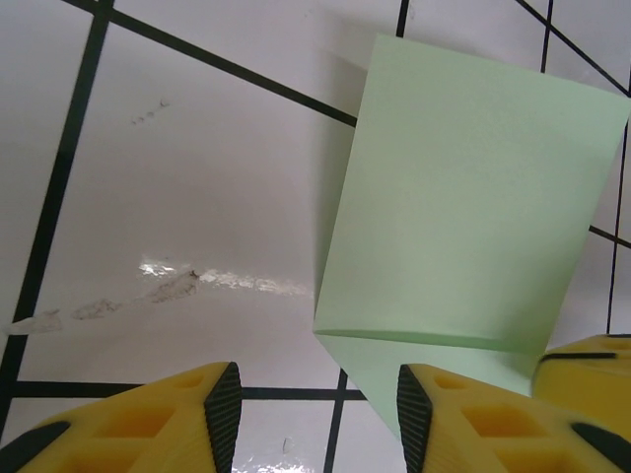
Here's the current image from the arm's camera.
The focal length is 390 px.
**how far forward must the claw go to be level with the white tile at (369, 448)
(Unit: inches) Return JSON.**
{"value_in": 1.1}

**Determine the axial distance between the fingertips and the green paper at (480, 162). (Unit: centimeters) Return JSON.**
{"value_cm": 6.7}

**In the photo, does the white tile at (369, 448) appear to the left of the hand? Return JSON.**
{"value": false}

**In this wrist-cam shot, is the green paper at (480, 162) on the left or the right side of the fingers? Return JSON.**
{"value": "right"}

